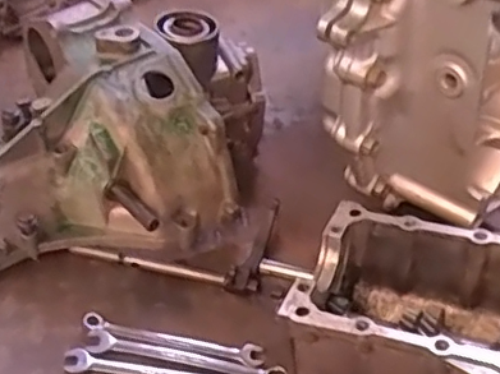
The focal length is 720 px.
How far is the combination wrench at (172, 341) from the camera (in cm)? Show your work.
Edge pixels: (82, 317), (264, 358)
True size across the view ≈ 15.7 cm
Apparent size = √((264 − 82)² + (358 − 317)²) = 187 px
Depth = focal length × true size / apparent size = 720 × 15.7 / 187 = 60.4 cm
